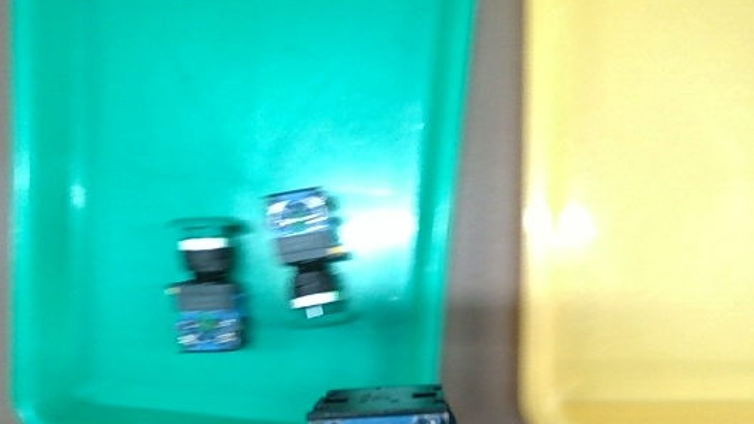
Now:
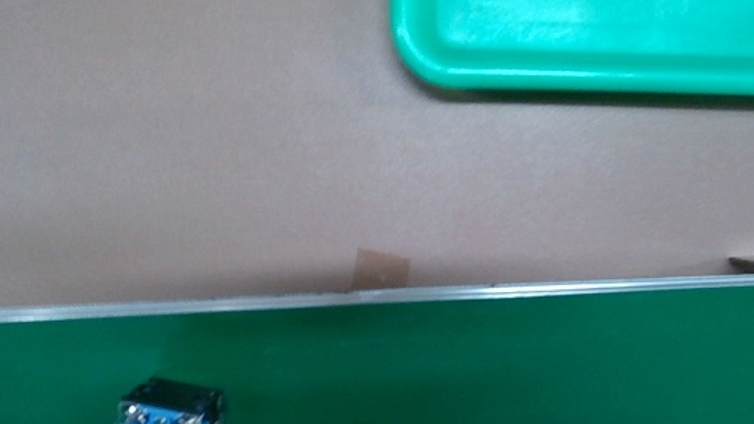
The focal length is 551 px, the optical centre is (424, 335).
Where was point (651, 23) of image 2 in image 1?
[236, 396]
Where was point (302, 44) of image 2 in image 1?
out of view
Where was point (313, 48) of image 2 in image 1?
out of view
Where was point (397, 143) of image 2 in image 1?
out of view
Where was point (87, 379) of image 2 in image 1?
out of view
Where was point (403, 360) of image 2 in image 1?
out of view
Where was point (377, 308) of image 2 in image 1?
out of view
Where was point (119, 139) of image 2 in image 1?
out of view
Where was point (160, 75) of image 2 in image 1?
out of view
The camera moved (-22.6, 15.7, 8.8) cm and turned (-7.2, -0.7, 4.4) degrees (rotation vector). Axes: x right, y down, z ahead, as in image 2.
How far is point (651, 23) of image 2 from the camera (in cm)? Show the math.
In image 1: (236, 396)
Lens distortion: small
Without the rotation = (236, 396) rotated by (7.2, 0.7, -4.4) degrees = (247, 340)
Disparity in x = 247 − 651 = -404 px
Pixels from centre = 247 − 424 = -177 px
Depth = (focal length × move right − pixels from centre × move ahead) / disparity = (551 × (-22.6) − (-177) × 8.8) / (-404) = (-12452.6 − (-1557.6)) / (-404) = -10895 / (-404) = 27.0 cm
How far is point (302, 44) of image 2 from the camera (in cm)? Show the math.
In image 1: out of view, so can't triangulate
Estimated depth ≈ 26.9 cm
